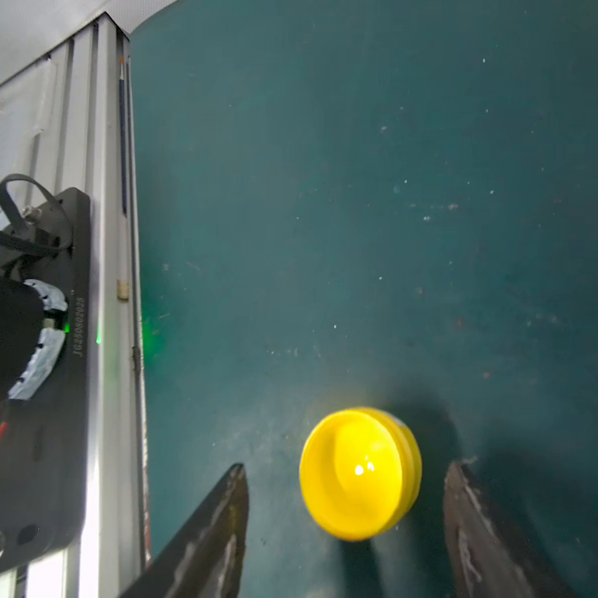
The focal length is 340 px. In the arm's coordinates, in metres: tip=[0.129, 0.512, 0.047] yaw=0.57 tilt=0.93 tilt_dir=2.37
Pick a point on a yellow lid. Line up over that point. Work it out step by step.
Yellow lid: pixel (360, 477)
Where the gripper would land: (341, 483)
Error right in the picture ~ 0.006 m
Error up in the picture ~ 0.001 m
Picture right, in the arm's axes = (cos(yaw), sin(yaw)) = (cos(0.57), sin(0.57)) = (0.842, 0.540)
Picture up, in the arm's axes = (-sin(yaw), cos(yaw)) = (-0.540, 0.842)
Move = error right * picture right + error up * picture up = 0.006 * (0.842, 0.540) + 0.001 * (-0.540, 0.842) = (0.005, 0.004) m
Target = tip + move = (0.129, 0.512) + (0.005, 0.004) = (0.134, 0.516) m
Distance to move = sqrt(0.005**2 + 0.004**2) = 0.006 m
Lined up to begin with (within 0.02 m)? 0.006 < 0.02, so yes
